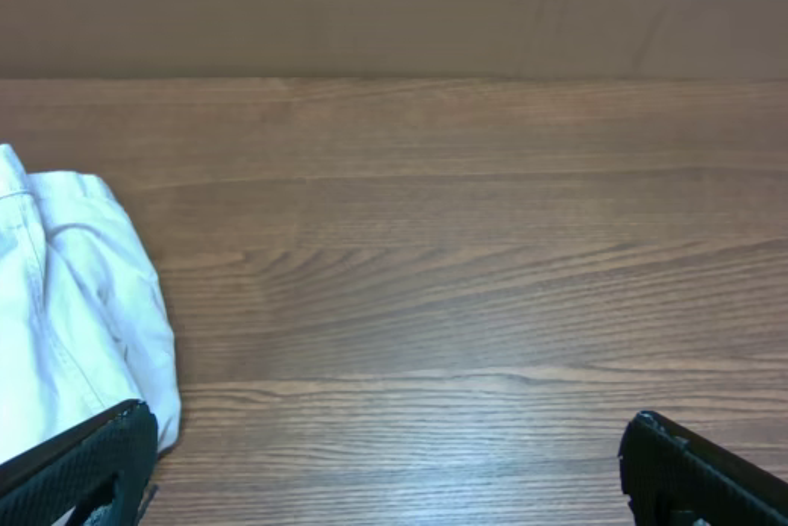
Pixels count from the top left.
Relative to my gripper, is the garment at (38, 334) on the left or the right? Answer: Left
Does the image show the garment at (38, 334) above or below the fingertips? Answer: Above
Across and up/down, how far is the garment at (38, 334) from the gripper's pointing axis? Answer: Left 22.5 cm, down 11.0 cm
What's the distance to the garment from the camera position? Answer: 31.0 cm
